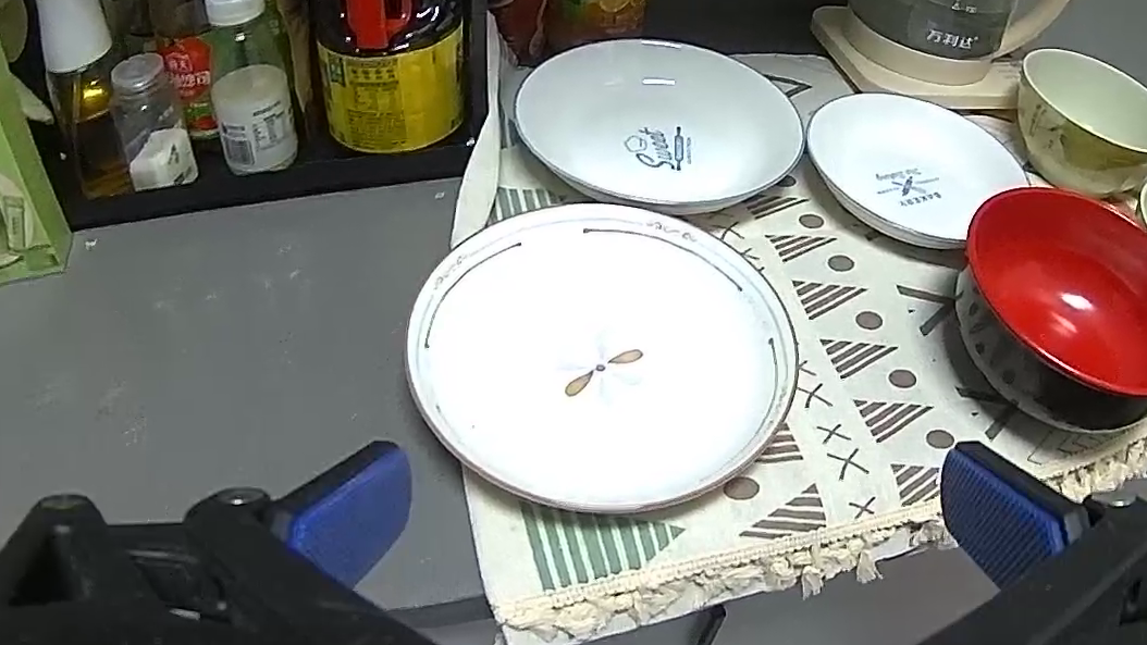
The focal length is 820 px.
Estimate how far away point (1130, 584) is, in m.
0.076
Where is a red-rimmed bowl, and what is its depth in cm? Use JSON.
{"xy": [1083, 317], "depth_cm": 48.1}
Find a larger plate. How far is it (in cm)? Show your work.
Pixel: (606, 361)
Opposite edges: (407, 336), (793, 381)
Size in pixels = √((793 − 407)² + (381 − 336)²) = 389 px
Physical size ≈ 19.9 cm
Distance = focal length × physical size ÷ size in pixels = 820 × 19.9 ÷ 389 = 41.9 cm
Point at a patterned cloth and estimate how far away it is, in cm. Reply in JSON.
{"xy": [848, 483], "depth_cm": 39.6}
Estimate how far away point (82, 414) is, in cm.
36.1
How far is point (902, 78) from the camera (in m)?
0.665
